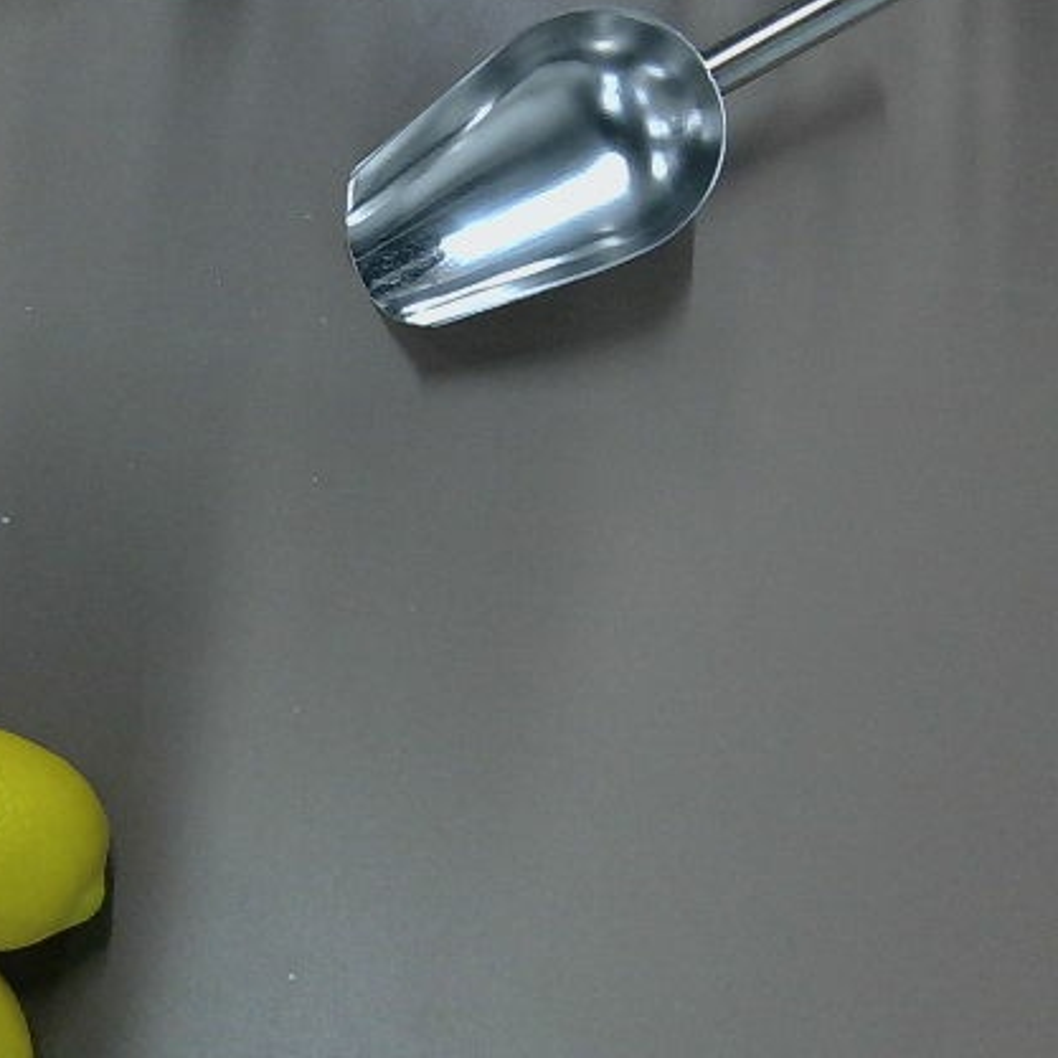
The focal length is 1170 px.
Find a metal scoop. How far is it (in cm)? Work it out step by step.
Position in the image: (577, 145)
Endpoints: (351, 244), (868, 14)
Size in pixels = sqrt((868 - 351)^2 + (244 - 14)^2) = 566 px
Actual size: about 21.3 cm
Depth = focal length * actual size / size in pixels = 1170 * 21.3 / 566 = 44.0 cm
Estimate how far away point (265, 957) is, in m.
0.426
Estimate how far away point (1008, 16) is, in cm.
48.9
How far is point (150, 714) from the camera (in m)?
0.438
